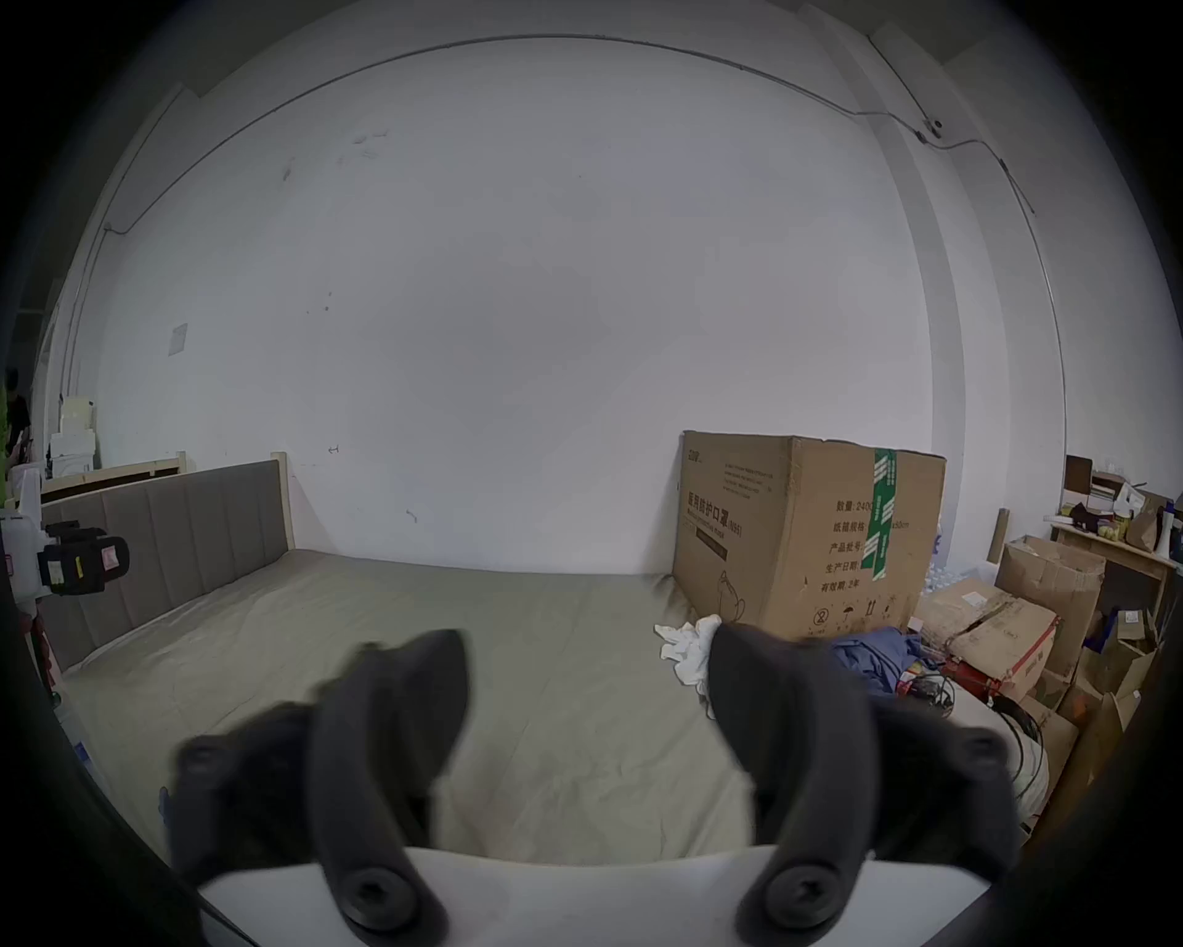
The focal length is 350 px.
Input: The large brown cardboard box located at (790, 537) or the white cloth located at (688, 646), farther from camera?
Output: the white cloth
